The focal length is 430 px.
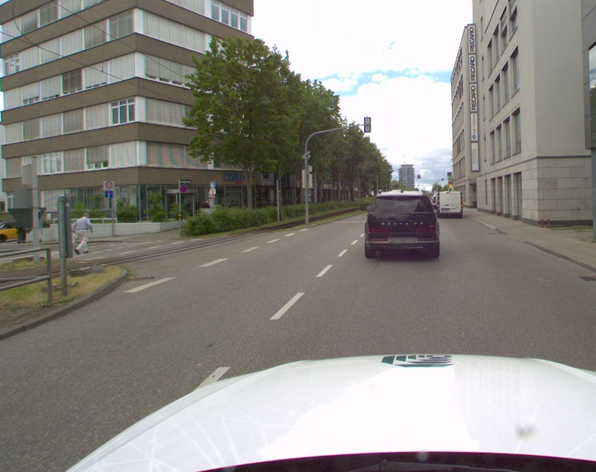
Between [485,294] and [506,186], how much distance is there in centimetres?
2228

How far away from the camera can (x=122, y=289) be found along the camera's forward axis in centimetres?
915

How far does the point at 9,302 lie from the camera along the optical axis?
27.7 feet

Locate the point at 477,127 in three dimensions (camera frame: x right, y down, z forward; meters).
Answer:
(16.11, -9.68, 35.59)

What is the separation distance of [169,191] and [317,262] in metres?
28.6

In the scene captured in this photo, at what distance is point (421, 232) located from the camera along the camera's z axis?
948cm

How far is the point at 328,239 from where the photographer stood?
17.1 m

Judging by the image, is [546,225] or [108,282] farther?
[546,225]

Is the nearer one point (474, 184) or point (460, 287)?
point (460, 287)

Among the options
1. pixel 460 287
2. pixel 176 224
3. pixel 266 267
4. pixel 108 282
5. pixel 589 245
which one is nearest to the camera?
pixel 460 287

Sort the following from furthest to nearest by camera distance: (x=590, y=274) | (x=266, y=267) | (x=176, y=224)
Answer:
(x=176, y=224)
(x=266, y=267)
(x=590, y=274)

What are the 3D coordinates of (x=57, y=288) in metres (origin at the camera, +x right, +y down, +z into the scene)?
(-3.86, 0.81, 8.65)

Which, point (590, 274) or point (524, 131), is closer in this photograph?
point (590, 274)

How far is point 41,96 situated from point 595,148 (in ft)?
156

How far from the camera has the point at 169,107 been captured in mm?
37306

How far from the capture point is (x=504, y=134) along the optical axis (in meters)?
25.2

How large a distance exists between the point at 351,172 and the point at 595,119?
57.5 metres

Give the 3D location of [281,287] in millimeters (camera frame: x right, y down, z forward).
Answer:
(-202, 882, 7999)

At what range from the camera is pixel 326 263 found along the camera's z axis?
34.1ft

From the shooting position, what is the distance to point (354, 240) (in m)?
15.9

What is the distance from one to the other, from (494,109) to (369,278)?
25.4 meters

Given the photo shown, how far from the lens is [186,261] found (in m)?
13.2

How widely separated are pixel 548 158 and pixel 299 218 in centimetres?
2318
